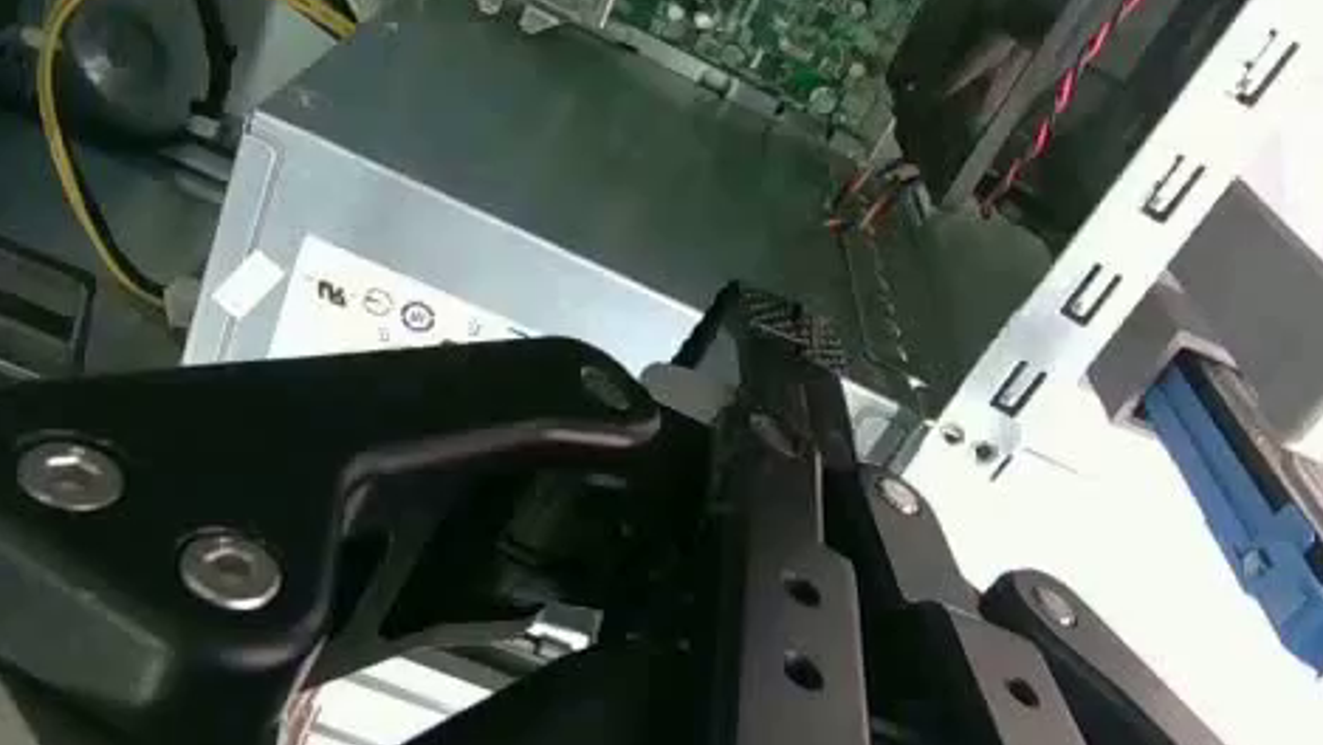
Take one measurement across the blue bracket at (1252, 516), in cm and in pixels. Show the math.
True size ≈ 1.9 cm
Edge pixels: (1216, 538), (1282, 500)
Size in the image = √((1282 - 1216)² + (538 - 500)²) = 76 px
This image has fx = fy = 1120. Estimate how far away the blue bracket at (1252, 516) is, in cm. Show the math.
Distance from the camera = focal length · true size / size in the image = 1120 · 1.9 / 76 = 28.0 cm
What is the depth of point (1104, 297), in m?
0.196
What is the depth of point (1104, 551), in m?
0.445
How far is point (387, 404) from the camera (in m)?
0.096
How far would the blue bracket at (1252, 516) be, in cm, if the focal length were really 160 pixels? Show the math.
Distance from the camera = focal length · true size / size in the image = 160 · 1.9 / 76 = 4.0 cm
